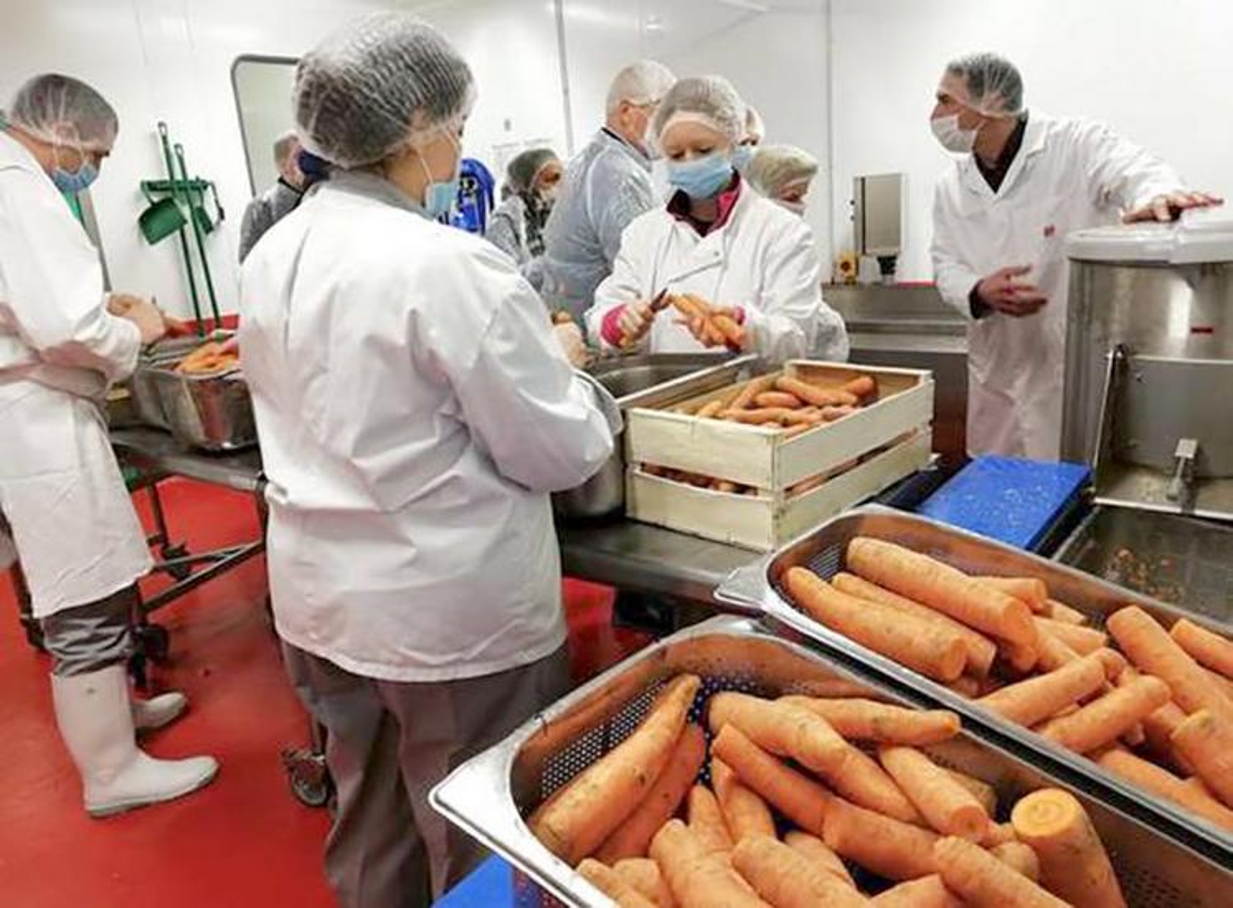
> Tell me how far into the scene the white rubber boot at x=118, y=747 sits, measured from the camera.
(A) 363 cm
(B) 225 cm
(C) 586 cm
B
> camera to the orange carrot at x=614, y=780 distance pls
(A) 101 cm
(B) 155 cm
A
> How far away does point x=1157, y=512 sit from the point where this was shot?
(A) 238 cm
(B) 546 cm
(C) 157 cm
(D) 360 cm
C
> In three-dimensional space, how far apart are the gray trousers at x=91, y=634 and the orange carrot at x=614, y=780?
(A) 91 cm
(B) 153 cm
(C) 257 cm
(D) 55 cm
B
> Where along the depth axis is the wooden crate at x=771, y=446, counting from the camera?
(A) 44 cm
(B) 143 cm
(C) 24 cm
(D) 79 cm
B
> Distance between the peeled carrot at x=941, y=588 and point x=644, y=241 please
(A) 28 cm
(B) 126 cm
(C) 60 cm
B
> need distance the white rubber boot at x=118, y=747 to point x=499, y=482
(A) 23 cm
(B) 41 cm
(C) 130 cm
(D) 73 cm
C
